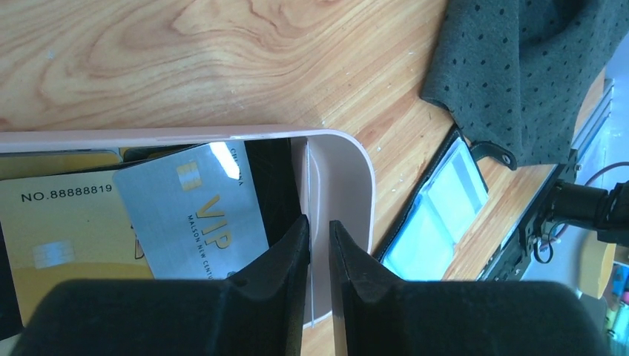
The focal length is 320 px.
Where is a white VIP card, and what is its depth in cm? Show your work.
Pixel: (186, 190)
Edge pixels: (137, 235), (256, 198)
Size in the image = √((256 − 137)² + (235 − 198)²) = 125 px
Physical size ≈ 5.3 cm
Depth = focal length × physical size ÷ size in the image = 320 × 5.3 ÷ 125 = 13.6 cm
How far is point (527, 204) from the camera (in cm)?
45.4
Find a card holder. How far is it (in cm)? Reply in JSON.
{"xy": [455, 133], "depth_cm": 28.8}
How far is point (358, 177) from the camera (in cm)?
17.4
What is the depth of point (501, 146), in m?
0.329
